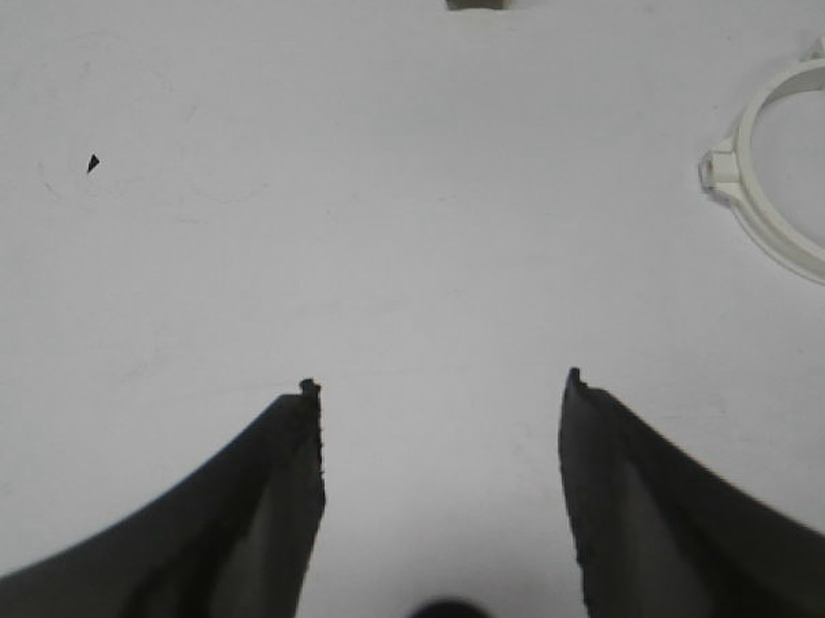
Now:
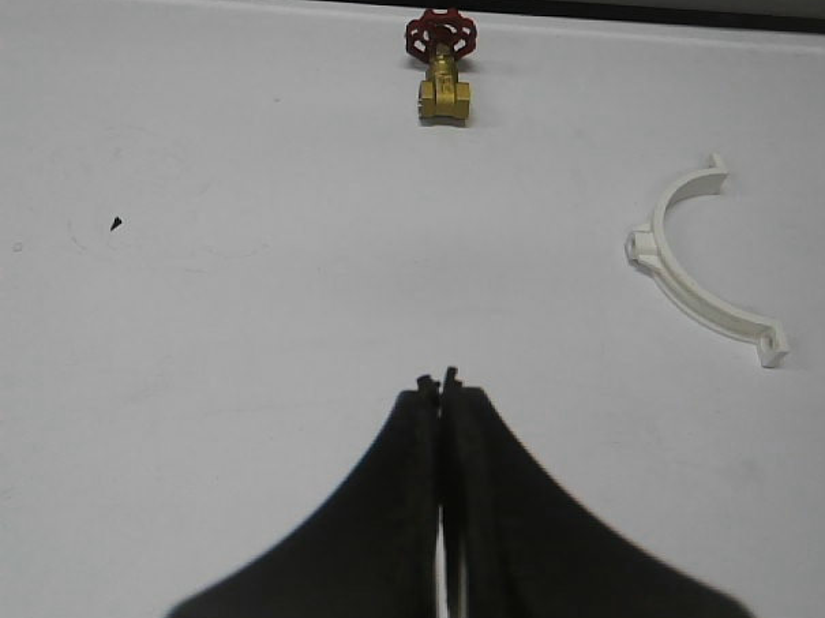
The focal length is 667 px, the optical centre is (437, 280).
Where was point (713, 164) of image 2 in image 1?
[821, 52]
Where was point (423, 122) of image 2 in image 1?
[450, 5]
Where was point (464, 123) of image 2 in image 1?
[502, 4]
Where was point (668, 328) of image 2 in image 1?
[746, 274]
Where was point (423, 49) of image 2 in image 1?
out of view
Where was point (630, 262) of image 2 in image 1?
[704, 189]
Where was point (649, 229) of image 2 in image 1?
[731, 149]
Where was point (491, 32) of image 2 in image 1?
out of view
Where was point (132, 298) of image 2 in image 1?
[120, 257]
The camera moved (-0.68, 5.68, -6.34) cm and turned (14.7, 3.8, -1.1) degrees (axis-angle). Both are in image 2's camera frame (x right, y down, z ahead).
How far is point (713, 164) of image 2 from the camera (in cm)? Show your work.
Same point in image 1: (821, 52)
Lens distortion: small
Without the rotation = (821, 52) rotated by (-14.7, -3.8, 1.1) degrees = (750, 242)
Disparity in y = 242 - 164 = 78 px
Pixels from centre = 242 - 280 = -38 px
Depth = (focal length × move down - pixels from centre × move ahead) / disparity = (667 × 5.68 - (-38) × (-6.34)) / 78 = (3788.56 - 240.92) / 78 = 3547.64 / 78 = 45.5 cm
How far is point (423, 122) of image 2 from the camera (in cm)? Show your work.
Same point in image 1: (450, 5)
Lens distortion: small
Without the rotation = (450, 5) rotated by (-14.7, -3.8, 1.1) degrees = (409, 190)
Disparity in y = 190 - 122 = 68 px
Pixels from centre = 190 - 280 = -90 px
Depth = (focal length × move down - pixels from centre × move ahead) / disparity = (667 × 5.68 - (-90) × (-6.34)) / 68 = (3788.56 - 570.6) / 68 = 3217.96 / 68 = 47.3 cm
